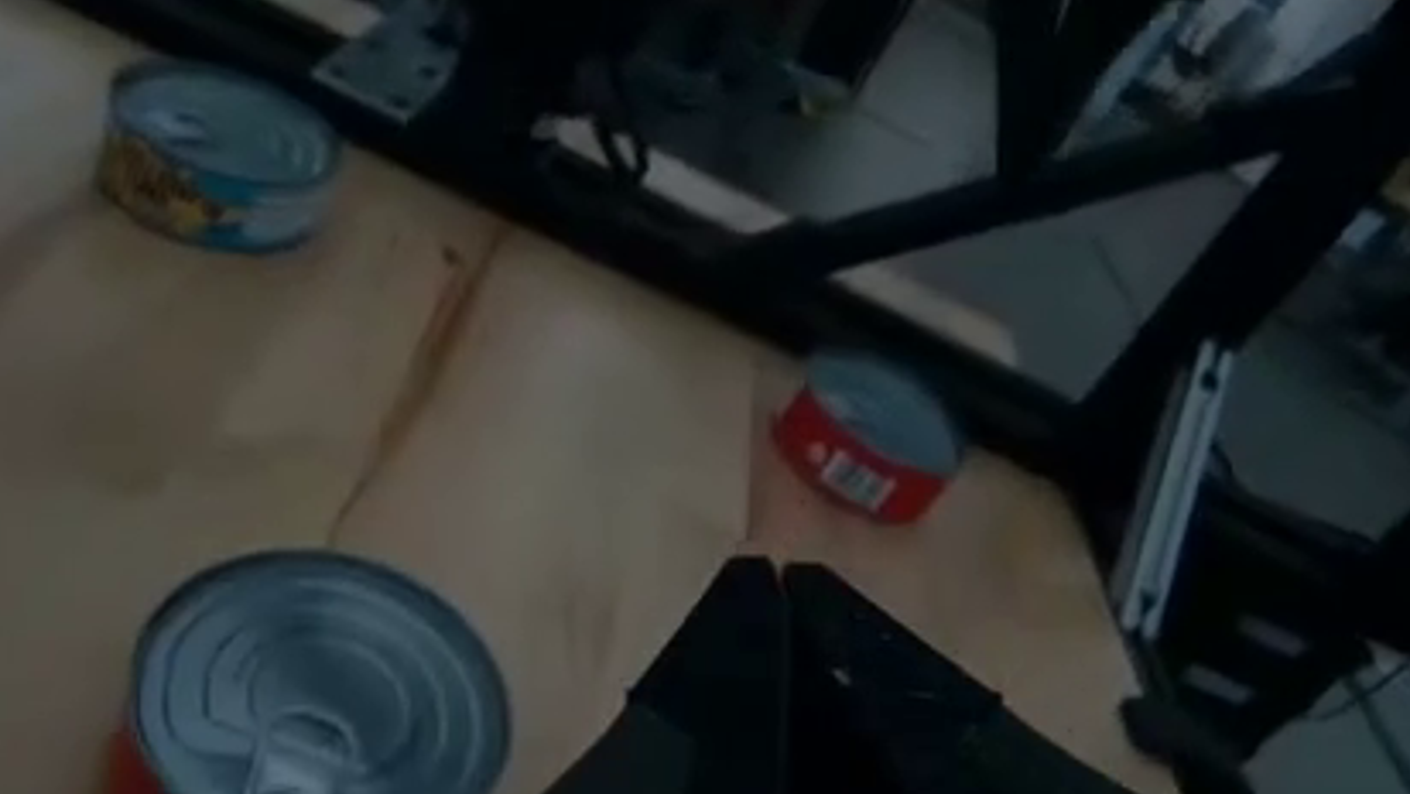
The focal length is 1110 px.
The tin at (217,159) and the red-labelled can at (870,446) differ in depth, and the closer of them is the tin.
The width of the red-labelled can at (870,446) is 0.075m.
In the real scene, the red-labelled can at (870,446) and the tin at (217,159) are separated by 0.278m, point to point.
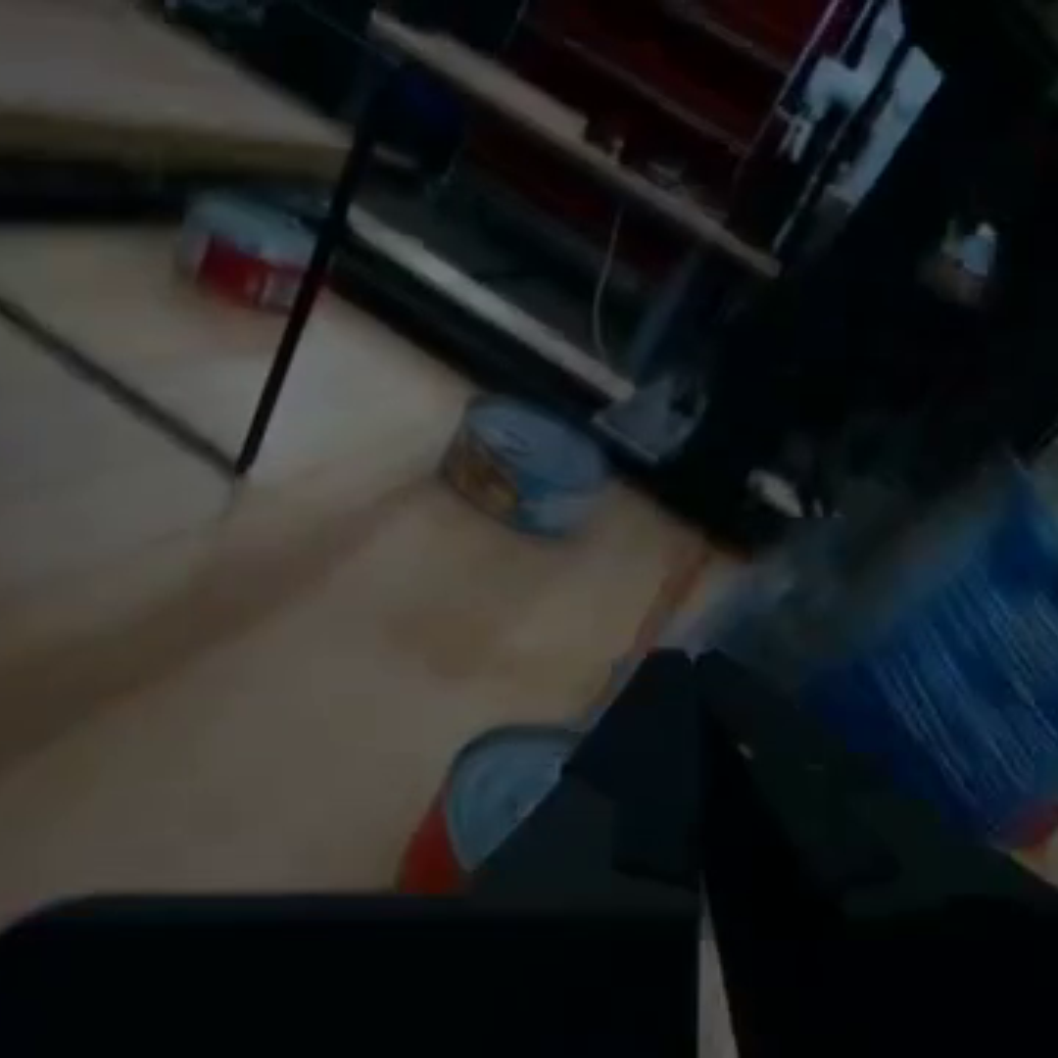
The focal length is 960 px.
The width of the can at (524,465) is 0.080m.
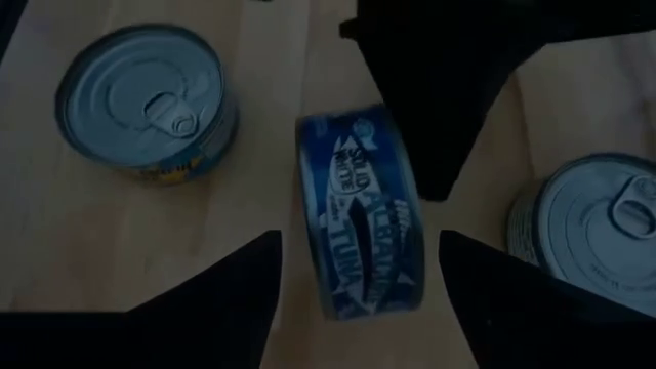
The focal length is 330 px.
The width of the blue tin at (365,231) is 0.036m.
